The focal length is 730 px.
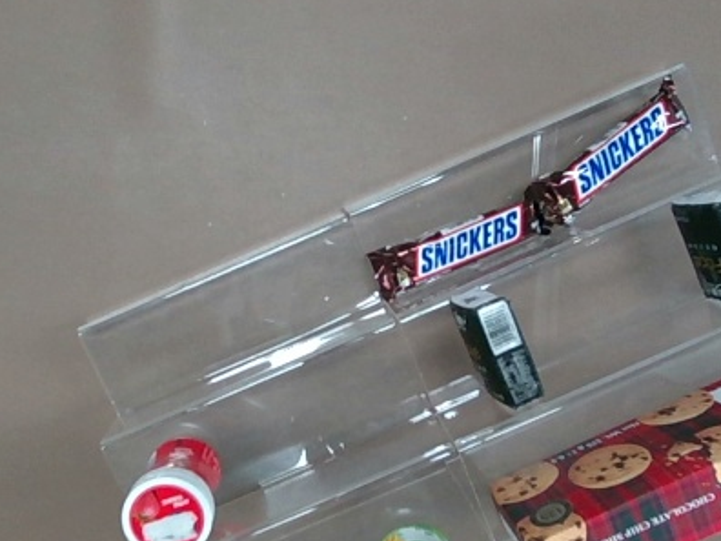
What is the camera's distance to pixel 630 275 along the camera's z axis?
60.5 centimetres

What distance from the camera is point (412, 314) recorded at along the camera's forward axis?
1.814ft

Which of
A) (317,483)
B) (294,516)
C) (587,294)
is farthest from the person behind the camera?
(587,294)

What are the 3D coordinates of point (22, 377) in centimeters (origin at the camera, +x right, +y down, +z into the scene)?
(-26.8, 8.5, 56.0)

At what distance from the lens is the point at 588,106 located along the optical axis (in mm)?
590

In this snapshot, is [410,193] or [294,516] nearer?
[294,516]

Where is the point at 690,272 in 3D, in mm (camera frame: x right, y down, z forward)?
(269, 2, 605)

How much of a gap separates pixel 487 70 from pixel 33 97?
0.349 meters

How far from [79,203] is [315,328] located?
0.208 meters

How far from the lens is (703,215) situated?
0.491m

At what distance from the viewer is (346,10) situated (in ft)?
1.863

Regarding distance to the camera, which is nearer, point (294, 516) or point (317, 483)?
point (294, 516)

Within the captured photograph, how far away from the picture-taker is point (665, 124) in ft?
1.777

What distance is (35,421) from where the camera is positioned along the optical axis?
0.563 m

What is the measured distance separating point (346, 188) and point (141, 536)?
307 millimetres

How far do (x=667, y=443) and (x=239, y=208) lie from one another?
34.4cm

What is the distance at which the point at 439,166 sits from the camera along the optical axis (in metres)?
0.581

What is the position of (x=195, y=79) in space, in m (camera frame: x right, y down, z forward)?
(-0.127, -0.146, 0.562)

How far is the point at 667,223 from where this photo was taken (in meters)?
0.602

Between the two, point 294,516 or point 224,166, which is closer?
point 294,516

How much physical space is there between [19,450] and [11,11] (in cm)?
33.8

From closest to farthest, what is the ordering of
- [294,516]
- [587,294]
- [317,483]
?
[294,516]
[317,483]
[587,294]

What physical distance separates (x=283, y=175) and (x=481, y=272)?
17.2cm
